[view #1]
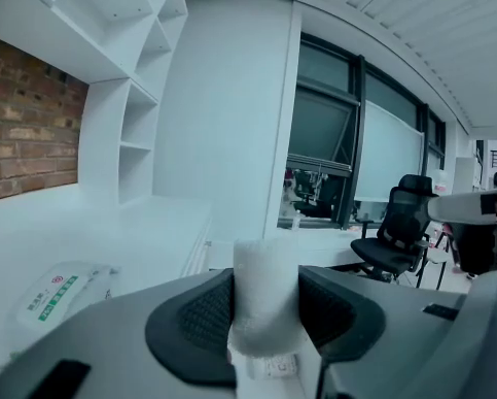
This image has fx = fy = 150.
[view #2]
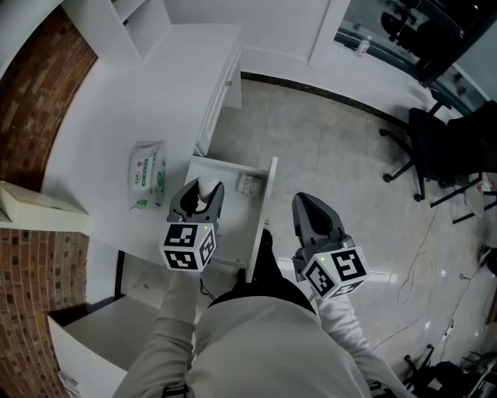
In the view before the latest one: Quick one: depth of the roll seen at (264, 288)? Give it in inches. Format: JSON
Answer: {"result_in": 3.2}
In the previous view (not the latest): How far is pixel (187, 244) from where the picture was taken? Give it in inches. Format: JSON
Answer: {"result_in": 14.5}
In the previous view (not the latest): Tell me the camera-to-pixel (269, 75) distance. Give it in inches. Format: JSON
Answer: {"result_in": 38.1}
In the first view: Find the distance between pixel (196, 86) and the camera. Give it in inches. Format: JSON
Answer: {"result_in": 35.7}
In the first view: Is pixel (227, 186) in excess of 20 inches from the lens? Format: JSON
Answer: {"result": true}
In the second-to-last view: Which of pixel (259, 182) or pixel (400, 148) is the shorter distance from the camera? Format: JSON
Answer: {"result": "pixel (259, 182)"}
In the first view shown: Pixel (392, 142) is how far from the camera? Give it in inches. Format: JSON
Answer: {"result_in": 60.1}
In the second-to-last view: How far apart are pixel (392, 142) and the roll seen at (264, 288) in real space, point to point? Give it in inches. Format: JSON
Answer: {"result_in": 99.6}
